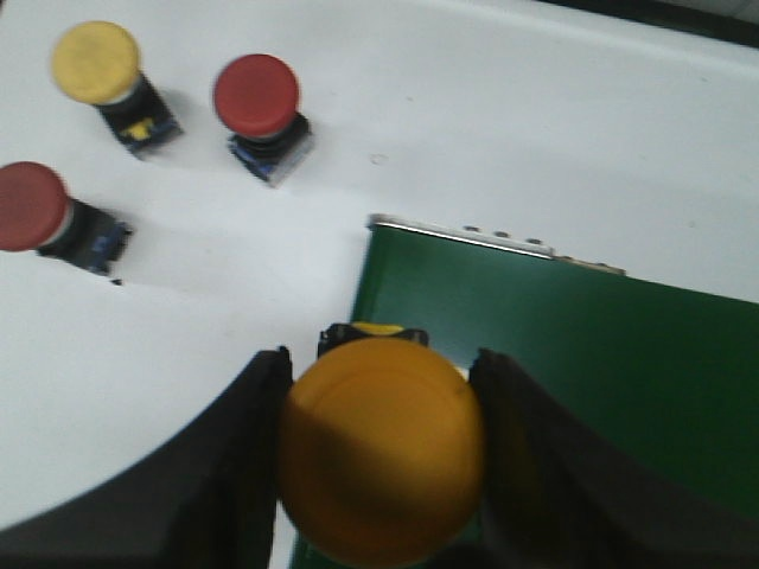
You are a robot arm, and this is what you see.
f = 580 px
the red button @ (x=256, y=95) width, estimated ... 3.6cm.
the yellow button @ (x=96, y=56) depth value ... 25.3cm.
